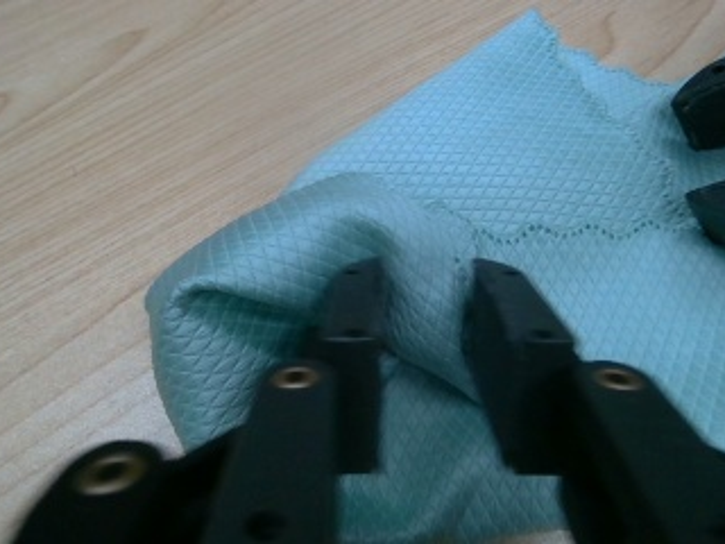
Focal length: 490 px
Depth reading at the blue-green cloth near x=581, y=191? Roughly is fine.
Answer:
Around 0.11 metres.
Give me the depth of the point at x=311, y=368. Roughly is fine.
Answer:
Around 0.07 metres.
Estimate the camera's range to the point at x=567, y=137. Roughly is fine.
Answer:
Around 0.12 metres.
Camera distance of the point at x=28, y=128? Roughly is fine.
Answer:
Around 0.16 metres.
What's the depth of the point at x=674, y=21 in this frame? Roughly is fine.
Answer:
Around 0.16 metres.
